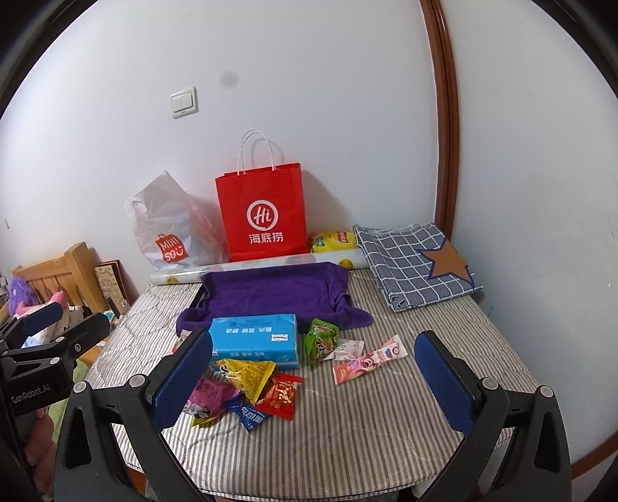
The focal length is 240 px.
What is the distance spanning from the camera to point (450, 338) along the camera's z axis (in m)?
0.398

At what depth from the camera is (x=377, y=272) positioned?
533 millimetres

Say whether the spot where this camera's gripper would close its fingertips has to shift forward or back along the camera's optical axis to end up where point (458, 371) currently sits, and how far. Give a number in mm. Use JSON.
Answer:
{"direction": "back", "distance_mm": 60}

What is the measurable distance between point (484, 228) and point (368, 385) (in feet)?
1.725

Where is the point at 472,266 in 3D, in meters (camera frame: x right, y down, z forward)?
(0.487, 0.010, 0.619)

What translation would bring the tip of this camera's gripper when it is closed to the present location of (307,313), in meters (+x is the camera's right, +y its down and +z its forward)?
(-0.014, 0.069, 0.363)

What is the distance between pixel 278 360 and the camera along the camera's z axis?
0.351m

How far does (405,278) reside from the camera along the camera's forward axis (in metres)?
0.535

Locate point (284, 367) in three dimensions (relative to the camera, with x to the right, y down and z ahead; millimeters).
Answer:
(-48, 169, 360)

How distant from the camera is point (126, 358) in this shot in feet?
1.229

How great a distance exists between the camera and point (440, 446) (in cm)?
22.3

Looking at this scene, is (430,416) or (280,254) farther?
(280,254)

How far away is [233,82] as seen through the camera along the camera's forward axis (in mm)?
517

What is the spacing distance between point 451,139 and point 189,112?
811 millimetres

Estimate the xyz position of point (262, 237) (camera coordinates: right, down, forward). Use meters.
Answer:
(-0.139, -0.070, 0.636)

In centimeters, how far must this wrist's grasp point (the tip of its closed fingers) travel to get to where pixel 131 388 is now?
9.8

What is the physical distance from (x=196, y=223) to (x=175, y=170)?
22.9cm

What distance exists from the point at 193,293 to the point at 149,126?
0.564m

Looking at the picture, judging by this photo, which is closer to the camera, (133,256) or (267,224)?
(267,224)

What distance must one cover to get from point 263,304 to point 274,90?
585mm

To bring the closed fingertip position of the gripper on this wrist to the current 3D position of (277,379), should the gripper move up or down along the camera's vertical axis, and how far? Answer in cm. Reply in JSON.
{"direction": "down", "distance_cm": 13.8}

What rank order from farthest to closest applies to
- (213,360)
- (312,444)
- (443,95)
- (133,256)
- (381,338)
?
(133,256) > (443,95) > (381,338) > (213,360) > (312,444)

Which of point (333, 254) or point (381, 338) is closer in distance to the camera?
point (381, 338)

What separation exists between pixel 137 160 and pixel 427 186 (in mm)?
994

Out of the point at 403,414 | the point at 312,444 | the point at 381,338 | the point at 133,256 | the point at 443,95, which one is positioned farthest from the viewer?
the point at 133,256

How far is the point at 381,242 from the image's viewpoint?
0.635 m

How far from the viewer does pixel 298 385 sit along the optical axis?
347 mm
